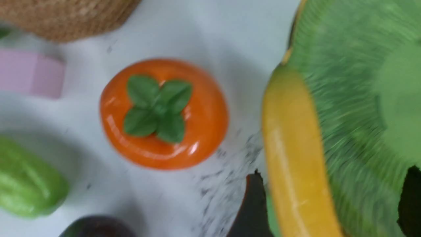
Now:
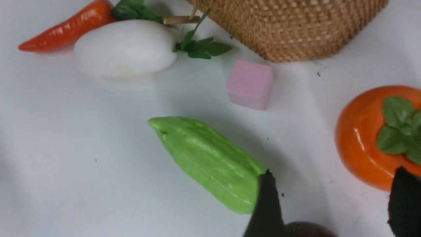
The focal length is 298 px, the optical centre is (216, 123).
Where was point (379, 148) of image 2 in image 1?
[126, 132]
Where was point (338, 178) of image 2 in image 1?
hidden
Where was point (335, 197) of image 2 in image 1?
[137, 178]
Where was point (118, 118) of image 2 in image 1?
out of view
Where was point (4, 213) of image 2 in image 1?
out of view
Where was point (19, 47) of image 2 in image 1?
out of view
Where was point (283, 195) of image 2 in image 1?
[88, 186]
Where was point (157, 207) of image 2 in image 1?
out of view
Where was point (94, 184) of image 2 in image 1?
out of view
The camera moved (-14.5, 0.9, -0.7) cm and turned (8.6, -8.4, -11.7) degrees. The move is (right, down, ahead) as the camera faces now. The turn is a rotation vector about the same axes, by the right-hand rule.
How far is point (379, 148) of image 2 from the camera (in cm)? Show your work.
Same point in image 1: (126, 132)
Lens distortion: small
With the camera's turn undone = (126, 132) rotated by (-8.6, 8.4, 11.7) degrees = (167, 162)
Parallax in x = 167 − 379 = -212 px
Pixels from centre = 167 − 216 = -49 px
Depth = (focal length × move right − pixels from centre × move ahead) ÷ parallax = (298 × (-14.5) − (-49) × (-0.7)) ÷ (-212) = (-4321 − 34.3) ÷ (-212) = -4355.3 ÷ (-212) = 20.5 cm
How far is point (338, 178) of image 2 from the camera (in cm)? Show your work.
Same point in image 1: hidden, so can't triangulate
Depth ≈ 26.2 cm
